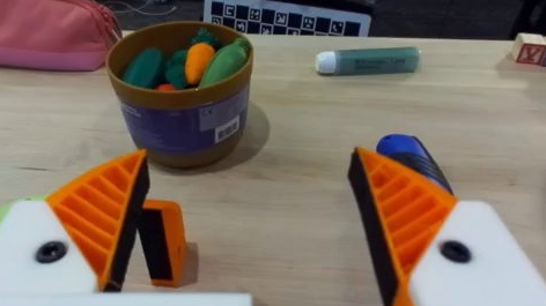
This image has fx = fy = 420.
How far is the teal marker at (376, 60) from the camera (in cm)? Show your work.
True size ≈ 13.3 cm
Edges: (316, 63), (417, 59)
Size in pixels = √((417 − 316)² + (63 − 59)²) = 101 px
Distance = focal length × true size ÷ size in pixels = 420 × 13.3 ÷ 101 = 55.3 cm
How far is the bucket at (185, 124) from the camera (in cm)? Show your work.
True size ≈ 11.6 cm
Edges: (117, 95), (248, 95)
Size in pixels = 248 − 117 = 131 px
Distance = focal length × true size ÷ size in pixels = 420 × 11.6 ÷ 131 = 37.2 cm
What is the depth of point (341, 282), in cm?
32.1
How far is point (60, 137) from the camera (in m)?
0.46
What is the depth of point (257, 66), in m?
0.58
